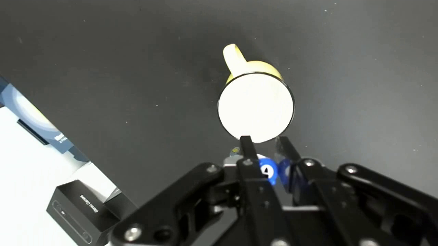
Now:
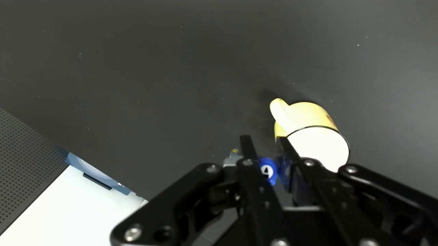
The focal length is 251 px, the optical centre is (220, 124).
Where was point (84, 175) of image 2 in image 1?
[18, 121]
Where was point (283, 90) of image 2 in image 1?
[244, 44]
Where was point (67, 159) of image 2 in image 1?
[1, 97]
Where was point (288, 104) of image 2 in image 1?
[246, 59]
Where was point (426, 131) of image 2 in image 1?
[372, 122]
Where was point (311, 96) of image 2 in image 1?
[270, 58]
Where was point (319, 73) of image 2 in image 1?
[282, 33]
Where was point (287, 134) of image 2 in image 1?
[233, 76]
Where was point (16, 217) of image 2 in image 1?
out of view
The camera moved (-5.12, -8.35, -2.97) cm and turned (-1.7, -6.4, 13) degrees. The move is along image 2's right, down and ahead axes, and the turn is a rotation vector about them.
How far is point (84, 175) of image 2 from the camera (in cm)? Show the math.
Match in image 1: (18, 121)
Lens distortion: small
Corrected for the turn = (18, 121) rotated by (1.7, 6.4, -13) degrees = (64, 153)
Parallax in y = 153 - 175 = -22 px
Pixels from centre = 153 - 124 = 29 px
Depth = (focal length · move down - pixels from centre · move ahead) / parallax = (251 · (-8.35) - 29 · (-2.97)) / (-22) = (-2095.85 - (-86.13)) / (-22) = -2009.72 / (-22) = 91.4 cm
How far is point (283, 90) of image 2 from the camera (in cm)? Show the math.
Match in image 1: (244, 44)
Lens distortion: small
Corrected for the turn = (244, 44) rotated by (1.7, 6.4, -13) degrees = (253, 28)
Parallax in y = 28 - 90 = -62 px
Pixels from centre = 28 - 124 = -96 px
Depth = (focal length · move down - pixels from centre · move ahead) / parallax = (251 · (-8.35) - (-96) · (-2.97)) / (-62) = (-2095.85 - 285.12) / (-62) = -2380.97 / (-62) = 38.4 cm
